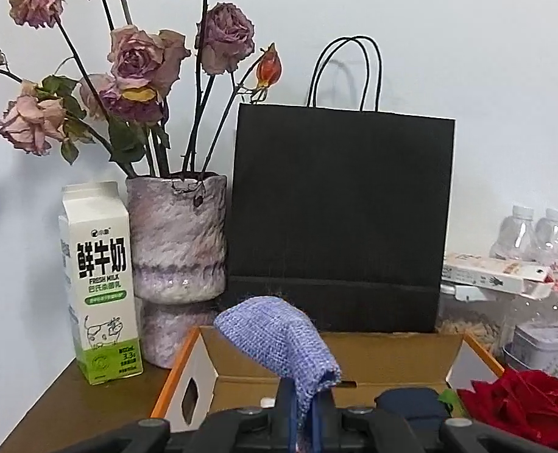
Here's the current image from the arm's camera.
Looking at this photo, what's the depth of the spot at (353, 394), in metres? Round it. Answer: 0.50
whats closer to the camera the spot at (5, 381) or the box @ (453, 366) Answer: box @ (453, 366)
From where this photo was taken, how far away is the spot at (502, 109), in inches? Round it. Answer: 23
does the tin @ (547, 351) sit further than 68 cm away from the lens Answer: No.
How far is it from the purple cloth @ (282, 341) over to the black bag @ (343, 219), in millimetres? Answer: 368
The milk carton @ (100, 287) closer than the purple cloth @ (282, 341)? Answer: No.
